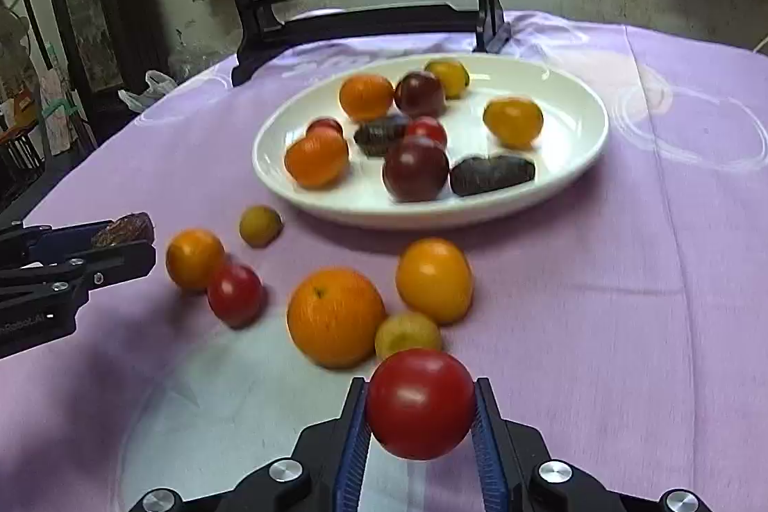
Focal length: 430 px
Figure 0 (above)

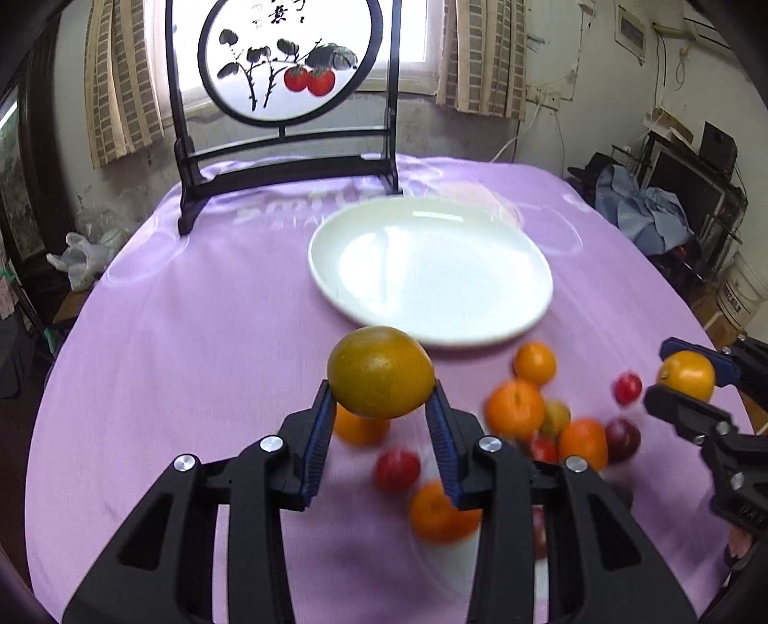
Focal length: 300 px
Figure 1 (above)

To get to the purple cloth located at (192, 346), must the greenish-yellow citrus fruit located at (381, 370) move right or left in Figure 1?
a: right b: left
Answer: b: left
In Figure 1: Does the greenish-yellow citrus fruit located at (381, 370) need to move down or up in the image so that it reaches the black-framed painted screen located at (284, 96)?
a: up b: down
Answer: a: up
